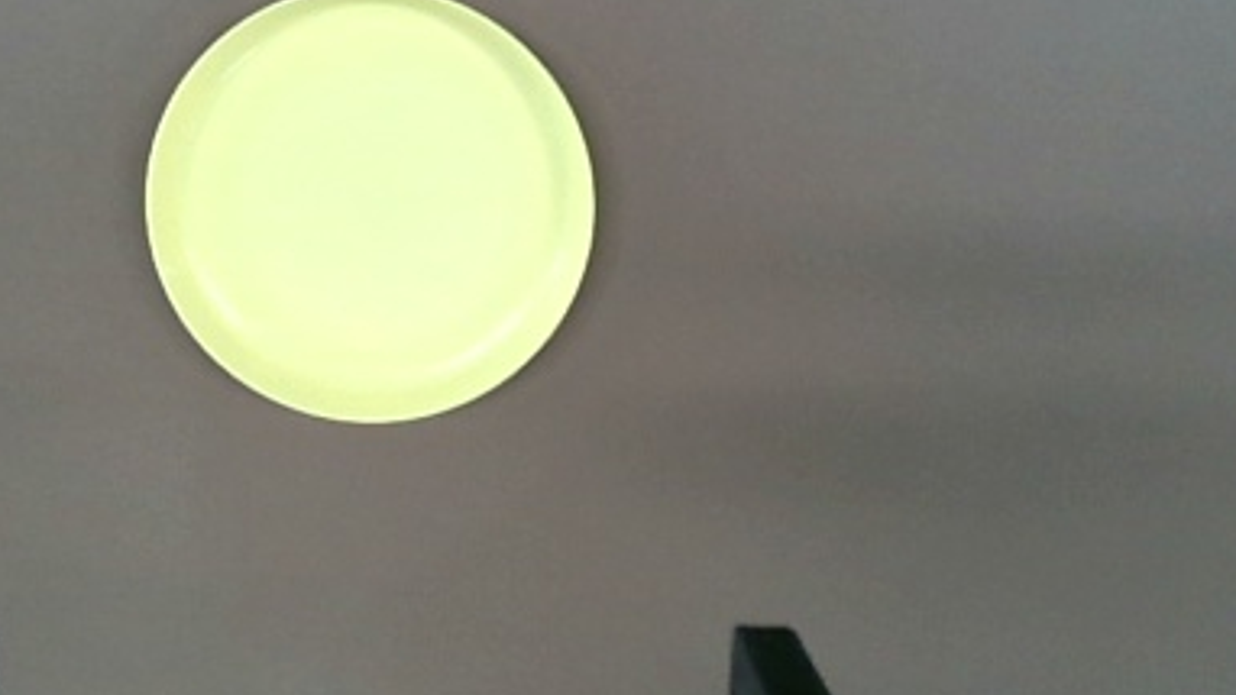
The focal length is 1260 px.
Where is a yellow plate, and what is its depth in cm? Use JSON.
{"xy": [373, 202], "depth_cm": 52.5}
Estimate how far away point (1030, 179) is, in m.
0.525
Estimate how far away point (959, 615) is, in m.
0.564
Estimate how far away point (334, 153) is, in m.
0.522
